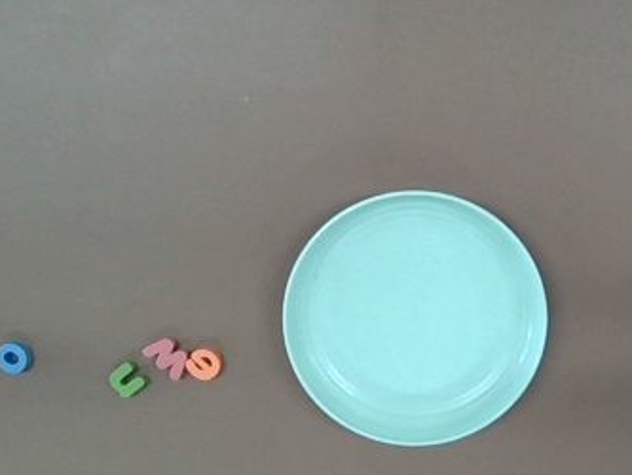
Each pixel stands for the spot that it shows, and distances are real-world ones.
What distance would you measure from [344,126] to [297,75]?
50mm

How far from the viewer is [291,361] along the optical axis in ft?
1.935

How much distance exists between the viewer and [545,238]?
0.540 metres

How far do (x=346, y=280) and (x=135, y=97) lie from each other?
20.5 cm

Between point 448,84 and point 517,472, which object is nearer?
point 448,84

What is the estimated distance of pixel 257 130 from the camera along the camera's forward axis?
1.844 feet

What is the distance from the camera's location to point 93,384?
24.36 inches

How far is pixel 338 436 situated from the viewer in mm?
595

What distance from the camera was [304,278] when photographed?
55.9cm

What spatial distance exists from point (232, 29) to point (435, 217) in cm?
20.0

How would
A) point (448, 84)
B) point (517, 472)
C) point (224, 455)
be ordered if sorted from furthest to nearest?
point (224, 455), point (517, 472), point (448, 84)

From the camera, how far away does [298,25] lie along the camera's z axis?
0.545 m

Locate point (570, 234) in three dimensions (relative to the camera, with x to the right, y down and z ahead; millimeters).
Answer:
(192, -3, 537)

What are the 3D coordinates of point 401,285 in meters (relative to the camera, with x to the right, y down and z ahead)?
(0.066, 0.037, 0.560)

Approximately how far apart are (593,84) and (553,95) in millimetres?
30

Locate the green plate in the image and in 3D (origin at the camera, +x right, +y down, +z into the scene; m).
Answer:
[412,316], at (0.075, 0.061, 0.563)

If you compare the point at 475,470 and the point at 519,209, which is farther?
the point at 475,470

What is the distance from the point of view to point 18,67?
1.912ft
